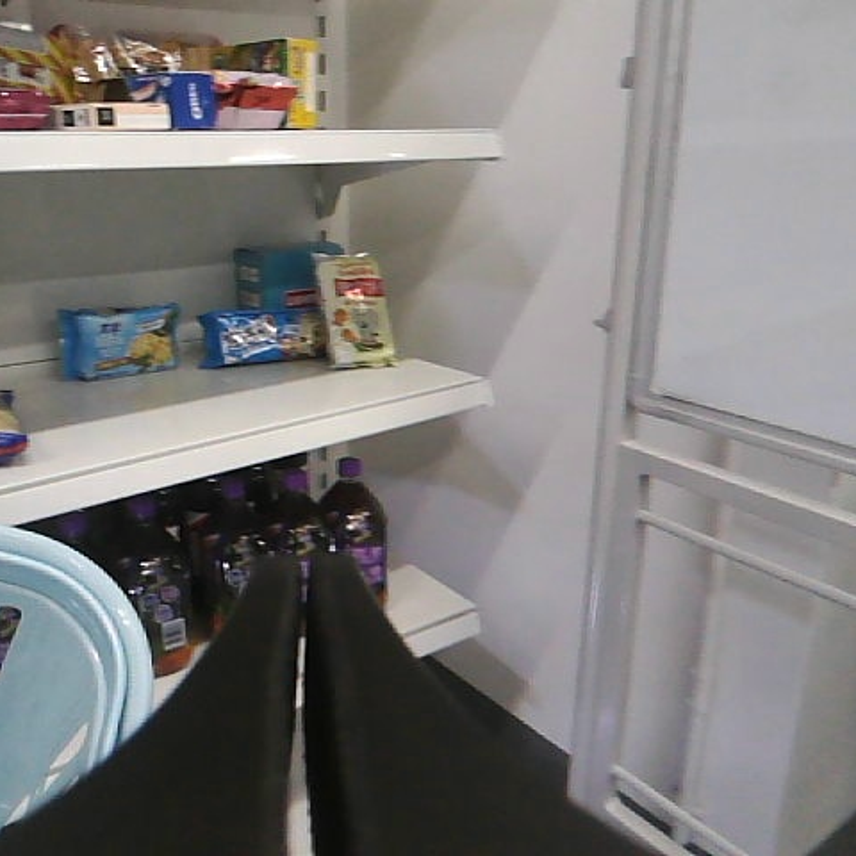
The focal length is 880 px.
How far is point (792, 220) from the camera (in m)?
0.61
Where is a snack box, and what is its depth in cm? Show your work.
Location: (111, 115)
Edges: (54, 115), (168, 115)
Size in the image = 168 − 54 = 114 px
True size ≈ 10.5 cm
Depth = focal length × true size / size in the image = 880 × 10.5 / 114 = 81.1 cm
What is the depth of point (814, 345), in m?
0.61
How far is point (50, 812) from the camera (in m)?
0.06
